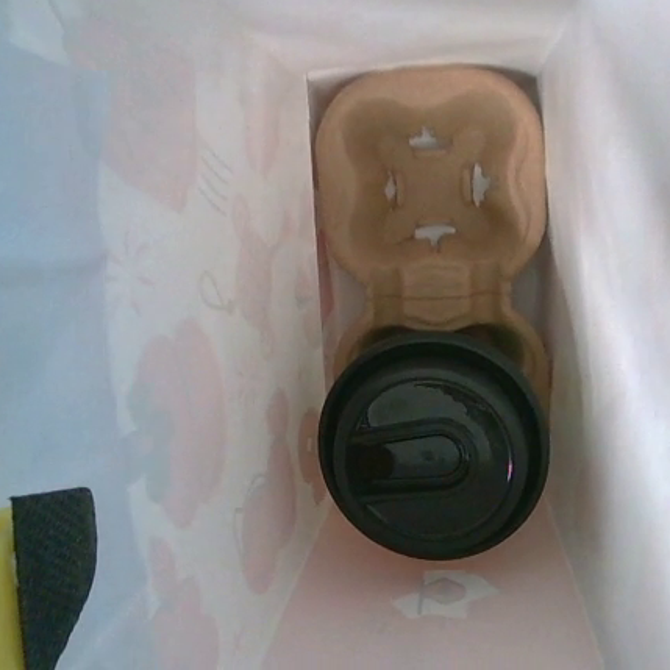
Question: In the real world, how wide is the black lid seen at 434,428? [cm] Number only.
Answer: 8.3

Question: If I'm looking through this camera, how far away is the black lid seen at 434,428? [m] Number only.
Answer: 0.221

